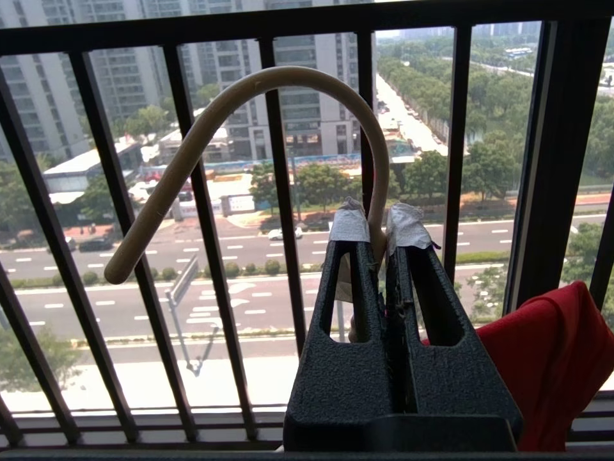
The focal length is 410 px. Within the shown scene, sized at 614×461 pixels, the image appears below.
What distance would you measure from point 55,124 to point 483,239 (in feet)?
1.875

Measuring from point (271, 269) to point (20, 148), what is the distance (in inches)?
13.70

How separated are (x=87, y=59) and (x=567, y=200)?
23.27 inches

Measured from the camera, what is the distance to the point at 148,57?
50.7 cm

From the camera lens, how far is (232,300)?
2.126 ft

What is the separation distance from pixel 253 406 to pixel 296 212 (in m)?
0.381

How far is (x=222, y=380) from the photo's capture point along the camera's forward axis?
2.383 feet

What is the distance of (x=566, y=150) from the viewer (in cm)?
46.8

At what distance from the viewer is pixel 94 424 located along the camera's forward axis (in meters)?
0.768

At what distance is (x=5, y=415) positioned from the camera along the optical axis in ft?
2.473

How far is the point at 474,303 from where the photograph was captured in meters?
0.611

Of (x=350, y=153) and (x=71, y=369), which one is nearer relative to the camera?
(x=350, y=153)

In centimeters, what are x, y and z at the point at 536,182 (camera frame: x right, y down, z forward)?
(27.7, -5.8, 48.6)

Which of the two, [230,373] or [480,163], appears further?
[230,373]

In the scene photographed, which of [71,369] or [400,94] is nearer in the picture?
[400,94]

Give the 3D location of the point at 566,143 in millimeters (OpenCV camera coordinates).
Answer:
(301, -101, 465)

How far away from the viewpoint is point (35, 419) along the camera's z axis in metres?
0.779

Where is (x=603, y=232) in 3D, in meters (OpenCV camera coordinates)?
(0.399, 0.003, 0.534)

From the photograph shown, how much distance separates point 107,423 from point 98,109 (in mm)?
547

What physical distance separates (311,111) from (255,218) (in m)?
0.164

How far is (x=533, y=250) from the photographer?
20.40 inches
